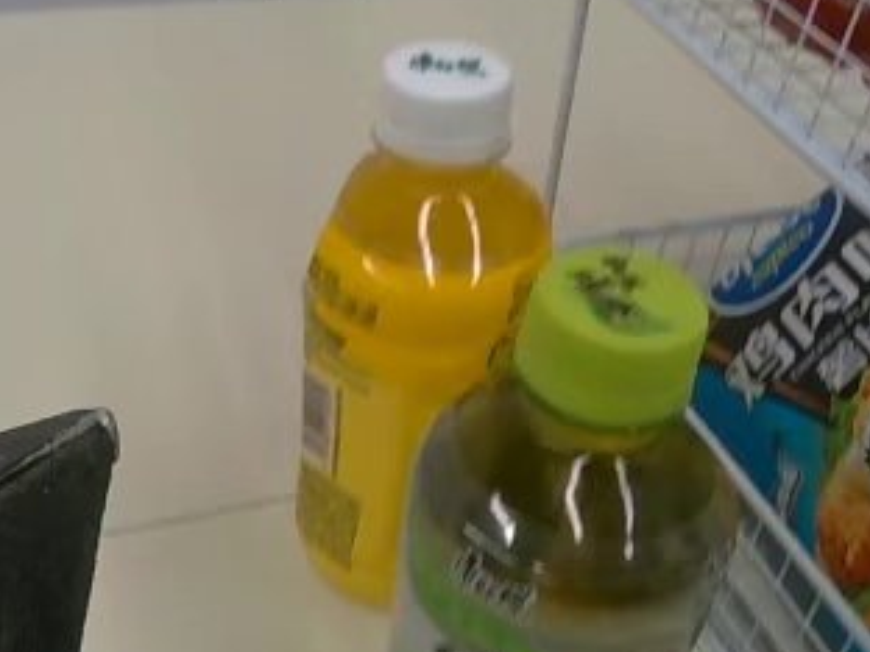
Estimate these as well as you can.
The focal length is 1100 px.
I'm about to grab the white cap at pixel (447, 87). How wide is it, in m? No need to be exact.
approx. 0.03 m

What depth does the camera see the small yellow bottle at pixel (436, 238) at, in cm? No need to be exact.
approx. 24 cm

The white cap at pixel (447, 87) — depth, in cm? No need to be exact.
approx. 23 cm

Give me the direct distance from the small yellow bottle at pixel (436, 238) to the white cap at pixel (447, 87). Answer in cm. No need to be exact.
approx. 3 cm

